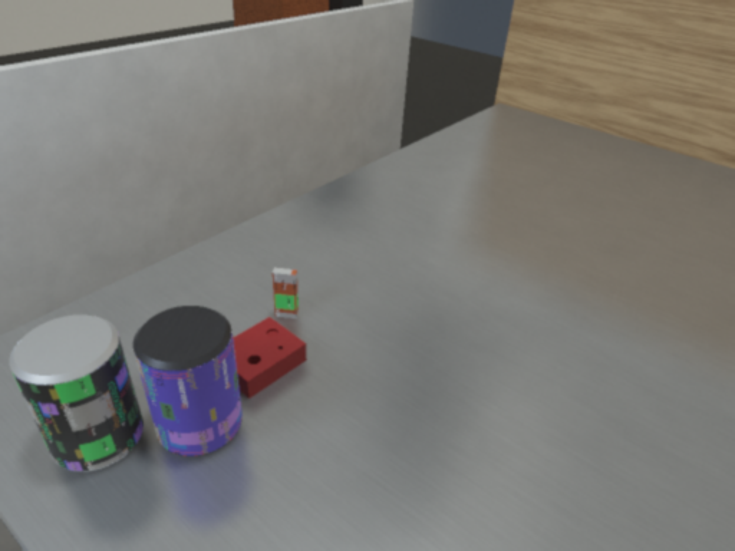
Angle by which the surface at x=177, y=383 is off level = 90°
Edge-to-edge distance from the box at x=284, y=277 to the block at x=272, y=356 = 2.7 cm
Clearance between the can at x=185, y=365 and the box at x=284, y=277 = 12.0 cm
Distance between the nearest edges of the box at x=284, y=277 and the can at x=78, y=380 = 17.5 cm
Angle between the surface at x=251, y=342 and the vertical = 90°
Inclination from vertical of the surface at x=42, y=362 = 90°
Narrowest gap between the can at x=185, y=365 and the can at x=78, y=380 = 1.0 cm
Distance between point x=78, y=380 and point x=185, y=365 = 7.4 cm
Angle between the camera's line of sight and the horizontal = 36°
